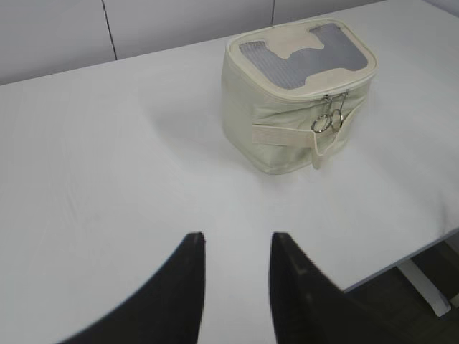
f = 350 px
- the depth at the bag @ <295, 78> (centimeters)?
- 40.1 centimeters.
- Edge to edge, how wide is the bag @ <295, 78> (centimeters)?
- 18.4 centimeters.
